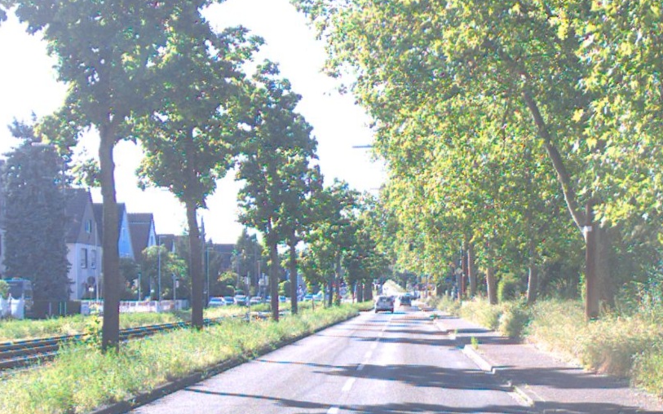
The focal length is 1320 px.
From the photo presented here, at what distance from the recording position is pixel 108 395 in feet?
57.3

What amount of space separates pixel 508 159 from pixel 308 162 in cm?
1698

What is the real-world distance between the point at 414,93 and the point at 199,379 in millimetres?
11918

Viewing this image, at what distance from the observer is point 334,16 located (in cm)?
3111

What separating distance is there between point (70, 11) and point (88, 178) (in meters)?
3.53

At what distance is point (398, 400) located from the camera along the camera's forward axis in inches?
726

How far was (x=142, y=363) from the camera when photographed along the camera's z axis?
848 inches

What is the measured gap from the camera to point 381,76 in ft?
111

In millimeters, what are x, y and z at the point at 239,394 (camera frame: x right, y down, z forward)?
(-1356, 2646, 19458)

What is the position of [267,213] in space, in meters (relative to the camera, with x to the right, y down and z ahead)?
(-2.45, 0.27, 51.27)

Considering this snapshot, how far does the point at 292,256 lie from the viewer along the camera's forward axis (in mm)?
63634

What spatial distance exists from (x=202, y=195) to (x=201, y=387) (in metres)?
13.2

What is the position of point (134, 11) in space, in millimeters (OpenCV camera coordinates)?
(-3368, -3201, 23353)

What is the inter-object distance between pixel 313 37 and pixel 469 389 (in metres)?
19.0

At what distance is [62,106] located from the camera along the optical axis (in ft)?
73.3

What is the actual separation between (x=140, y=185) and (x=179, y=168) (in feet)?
4.83

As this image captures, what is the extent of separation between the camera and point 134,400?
1783 cm

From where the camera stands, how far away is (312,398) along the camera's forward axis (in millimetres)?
18796
